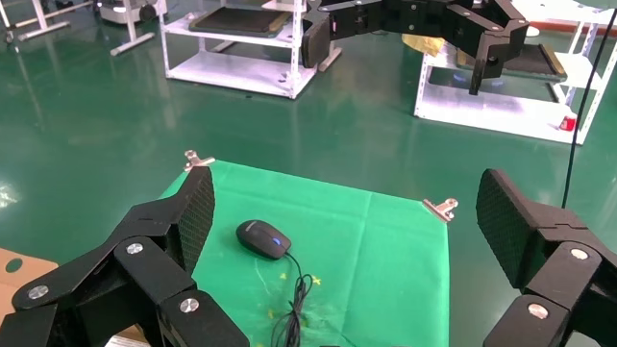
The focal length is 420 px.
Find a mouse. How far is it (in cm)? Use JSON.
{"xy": [263, 240], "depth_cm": 69.0}
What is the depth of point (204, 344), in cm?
7.6
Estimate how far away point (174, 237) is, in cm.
11.9
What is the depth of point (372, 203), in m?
0.819
